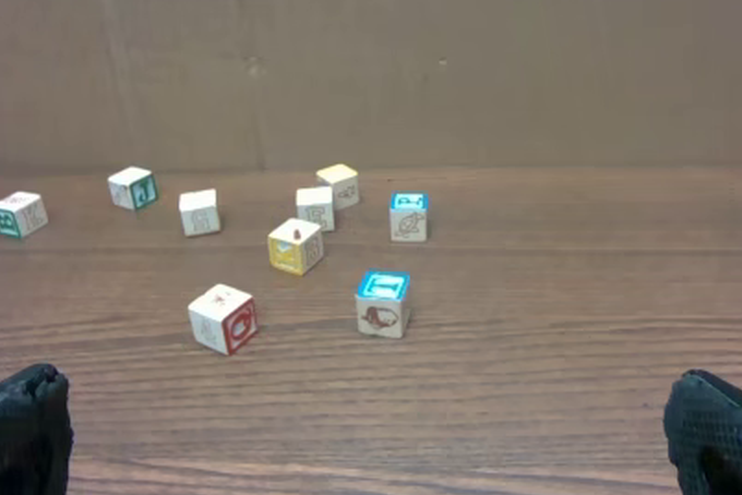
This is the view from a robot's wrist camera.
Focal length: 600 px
Could you tell me the width of the wooden cube at pixel 222,311 (centimetres)? 4.7
Tell me how far into the scene the wooden cube at pixel 222,311 sits, measured from the camera. (Unit: centimetres) 37.9
Please report the distance between the lens and the green-faced cube at pixel 131,183. (Unit: centimetres) 56.7
